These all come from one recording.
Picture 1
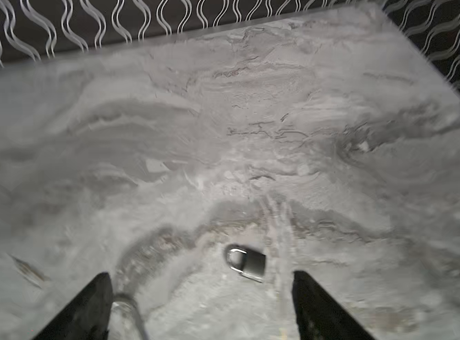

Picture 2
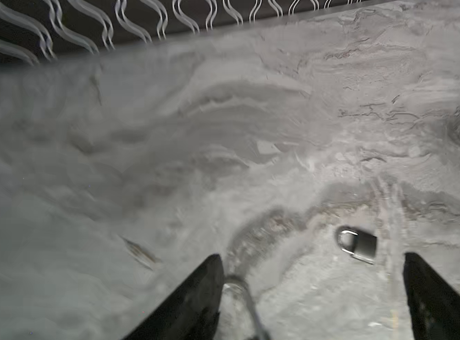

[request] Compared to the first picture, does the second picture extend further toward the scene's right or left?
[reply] left
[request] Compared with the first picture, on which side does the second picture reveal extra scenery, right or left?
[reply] left
